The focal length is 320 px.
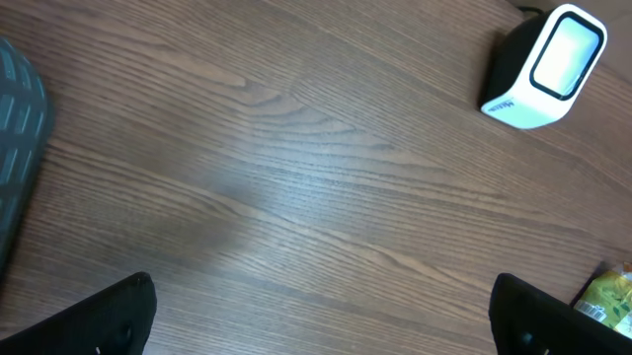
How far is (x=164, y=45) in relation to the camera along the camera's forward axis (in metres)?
0.314

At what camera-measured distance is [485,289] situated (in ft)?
1.394

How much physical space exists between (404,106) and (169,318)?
348 mm

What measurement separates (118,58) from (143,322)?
29.8 cm

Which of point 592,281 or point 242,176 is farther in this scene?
point 592,281

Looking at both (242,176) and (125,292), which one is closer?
(125,292)

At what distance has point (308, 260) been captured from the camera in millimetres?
354

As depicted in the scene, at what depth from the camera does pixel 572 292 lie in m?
0.473

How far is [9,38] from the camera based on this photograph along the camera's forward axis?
0.278 metres

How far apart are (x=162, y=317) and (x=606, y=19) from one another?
657mm

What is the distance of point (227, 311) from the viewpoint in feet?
1.076

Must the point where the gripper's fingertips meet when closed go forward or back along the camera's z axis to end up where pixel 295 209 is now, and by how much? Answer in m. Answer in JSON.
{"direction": "forward", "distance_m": 0.255}

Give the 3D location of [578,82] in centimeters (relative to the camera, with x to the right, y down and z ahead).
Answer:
(30.6, -11.4, 37.5)

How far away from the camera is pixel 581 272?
1.573 feet

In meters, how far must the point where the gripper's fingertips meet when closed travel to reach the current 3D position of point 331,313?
0.291

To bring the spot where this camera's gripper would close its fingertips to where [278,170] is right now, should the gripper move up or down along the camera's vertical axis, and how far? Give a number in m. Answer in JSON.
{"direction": "up", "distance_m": 0.043}

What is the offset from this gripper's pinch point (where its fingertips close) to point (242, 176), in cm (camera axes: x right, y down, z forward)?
(-7.9, -3.7, 23.9)

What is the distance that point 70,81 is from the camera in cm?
29.0

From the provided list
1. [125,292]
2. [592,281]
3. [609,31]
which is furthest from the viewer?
[592,281]

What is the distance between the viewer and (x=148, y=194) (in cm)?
30.8

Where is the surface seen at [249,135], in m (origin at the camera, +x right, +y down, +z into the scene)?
(-0.074, -0.045, 0.337)

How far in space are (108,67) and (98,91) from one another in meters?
0.024

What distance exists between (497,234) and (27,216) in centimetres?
52.3

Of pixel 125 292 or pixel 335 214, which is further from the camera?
pixel 335 214

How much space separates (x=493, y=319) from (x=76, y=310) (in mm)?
102

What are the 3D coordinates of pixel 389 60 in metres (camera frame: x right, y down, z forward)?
(0.085, -0.144, 0.388)

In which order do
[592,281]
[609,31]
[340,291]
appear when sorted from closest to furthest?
[340,291], [609,31], [592,281]
